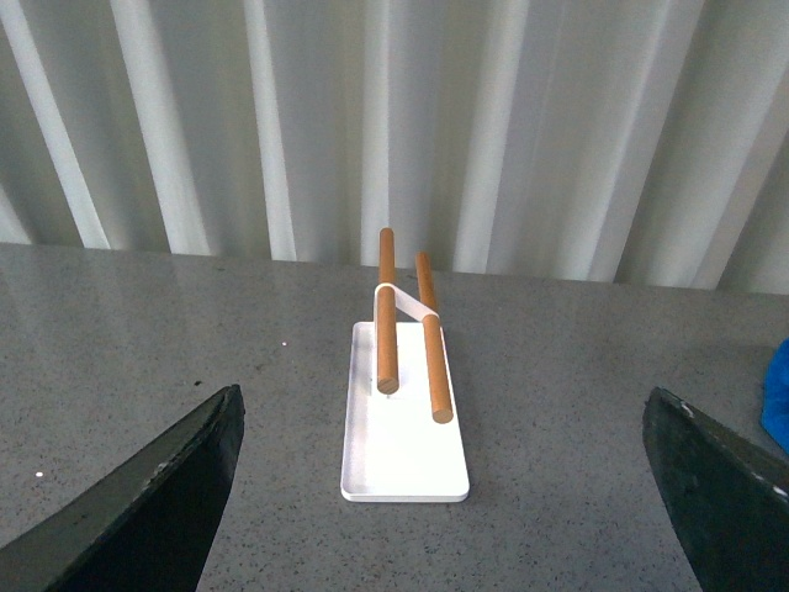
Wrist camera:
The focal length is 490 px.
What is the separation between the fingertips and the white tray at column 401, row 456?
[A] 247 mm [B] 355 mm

[B] 355 mm

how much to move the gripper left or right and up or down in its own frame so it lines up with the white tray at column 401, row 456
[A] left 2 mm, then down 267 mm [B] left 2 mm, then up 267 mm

[A] left 2 mm, then down 267 mm

